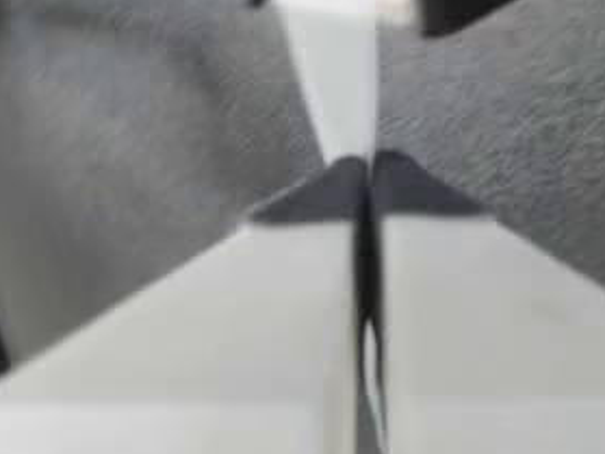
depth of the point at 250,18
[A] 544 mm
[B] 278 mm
B
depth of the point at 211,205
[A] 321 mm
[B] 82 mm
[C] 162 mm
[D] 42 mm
A
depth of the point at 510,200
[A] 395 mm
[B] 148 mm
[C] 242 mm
C
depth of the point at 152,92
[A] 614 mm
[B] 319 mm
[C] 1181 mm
B
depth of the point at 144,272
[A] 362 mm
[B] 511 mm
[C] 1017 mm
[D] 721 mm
A
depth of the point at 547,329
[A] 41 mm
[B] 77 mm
B
